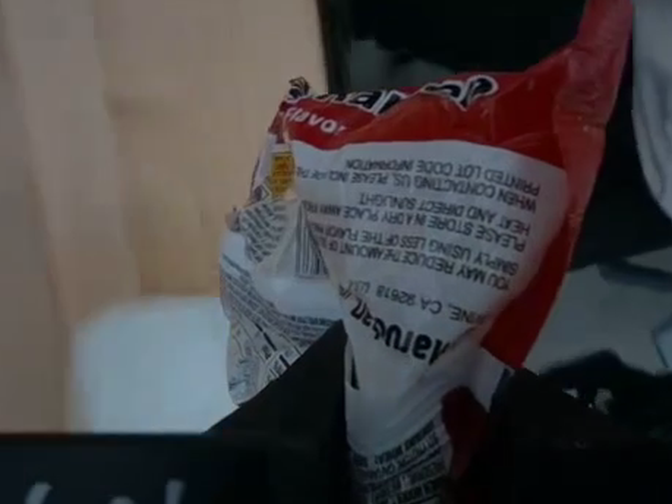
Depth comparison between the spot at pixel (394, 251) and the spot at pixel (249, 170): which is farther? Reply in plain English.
It would be the spot at pixel (249, 170).
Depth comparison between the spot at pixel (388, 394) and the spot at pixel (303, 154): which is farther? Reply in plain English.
It would be the spot at pixel (303, 154).
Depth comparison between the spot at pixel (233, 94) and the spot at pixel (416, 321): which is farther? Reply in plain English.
It would be the spot at pixel (233, 94).
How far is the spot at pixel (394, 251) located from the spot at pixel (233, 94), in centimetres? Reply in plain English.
Looks like 30.2 centimeters.
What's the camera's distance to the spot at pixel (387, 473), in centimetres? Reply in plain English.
Roughly 7.1 centimeters.
